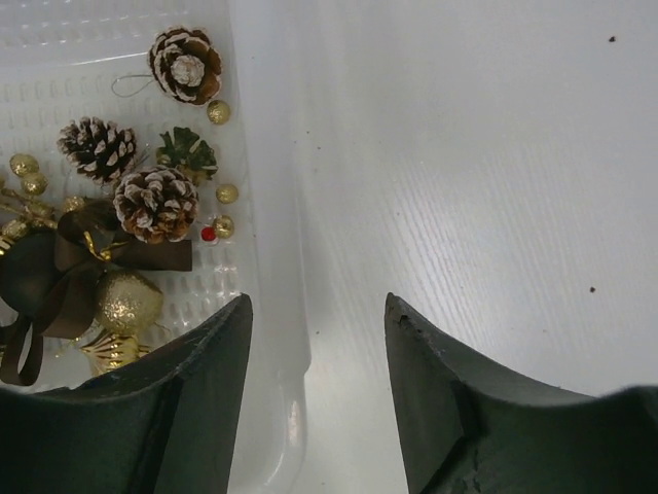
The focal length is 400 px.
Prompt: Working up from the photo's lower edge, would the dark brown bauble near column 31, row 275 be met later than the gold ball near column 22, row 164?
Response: No

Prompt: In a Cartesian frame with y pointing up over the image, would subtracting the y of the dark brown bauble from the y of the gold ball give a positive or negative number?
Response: Positive

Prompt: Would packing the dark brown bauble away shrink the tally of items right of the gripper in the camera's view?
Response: No

